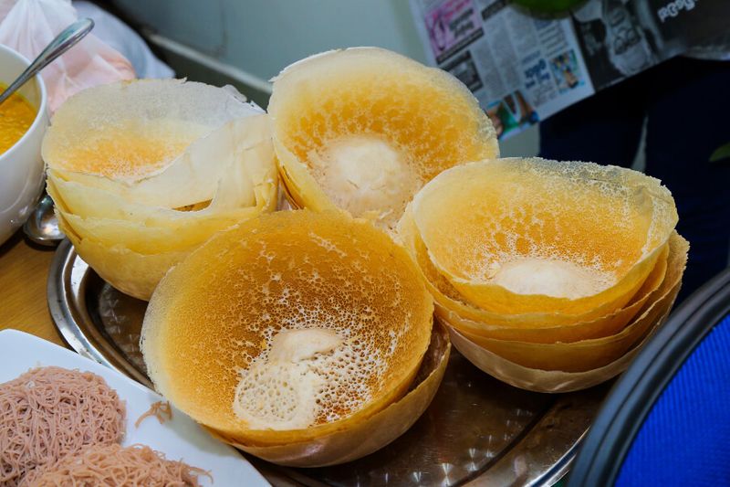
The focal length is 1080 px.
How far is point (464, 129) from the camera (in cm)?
62.0
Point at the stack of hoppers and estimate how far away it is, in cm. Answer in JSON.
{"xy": [297, 339], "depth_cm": 56.7}
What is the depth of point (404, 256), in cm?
55.6
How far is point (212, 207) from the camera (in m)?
0.579
